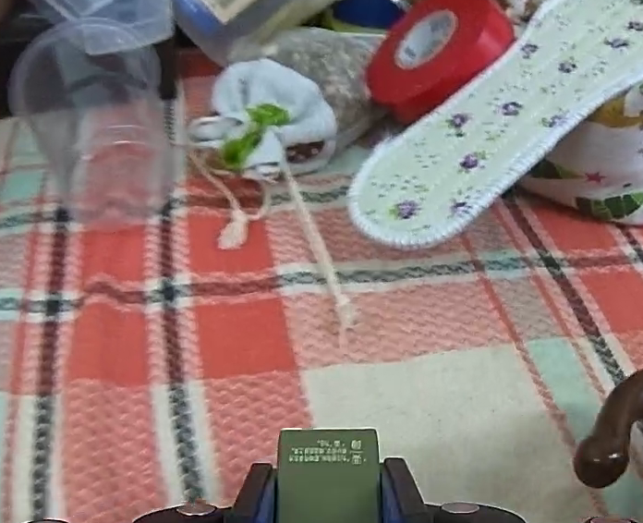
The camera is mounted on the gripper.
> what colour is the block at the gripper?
dark green
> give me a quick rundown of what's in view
A table covered with a plaid cloth has a cluster of items along its far side, including a clear plastic cup, a small drawstring pouch, a roll of tape and a floral insole-shaped piece. The near middle of the cloth is mostly empty, with a brown curved object at the right edge. A green block with small printed text sits at the bottom, between the dark gripper parts.
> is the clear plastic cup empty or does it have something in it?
It looks empty.
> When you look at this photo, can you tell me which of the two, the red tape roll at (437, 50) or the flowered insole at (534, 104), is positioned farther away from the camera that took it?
The red tape roll is further away.
